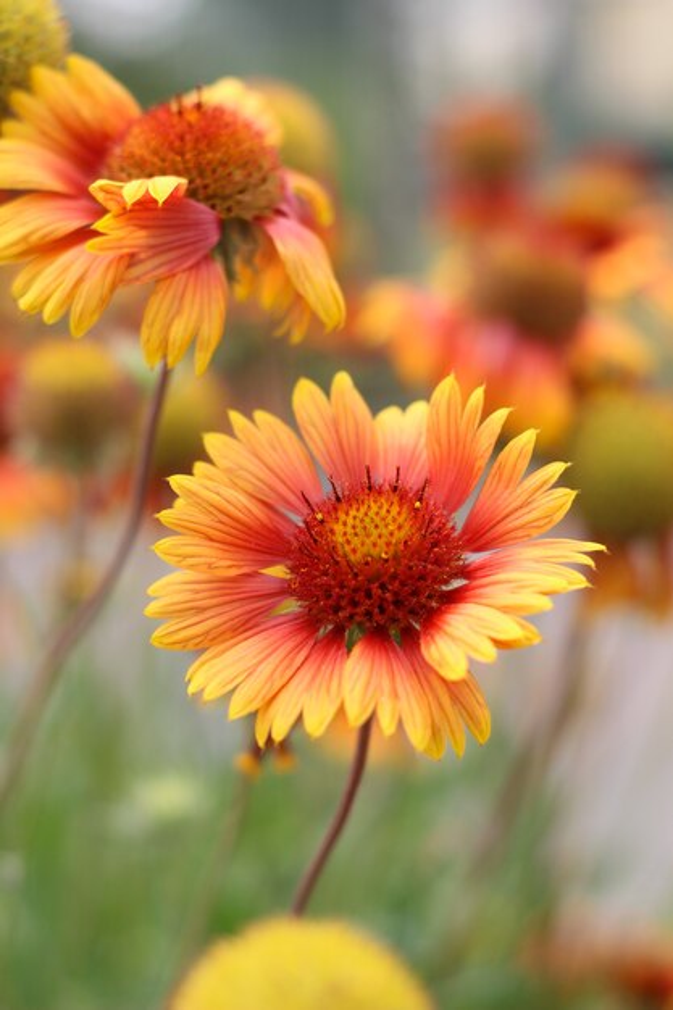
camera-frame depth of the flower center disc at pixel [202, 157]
31.3 centimeters

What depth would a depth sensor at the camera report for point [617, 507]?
43.8 centimeters

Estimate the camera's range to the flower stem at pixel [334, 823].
28.2 centimeters

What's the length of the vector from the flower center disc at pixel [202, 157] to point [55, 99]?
2.8 centimeters

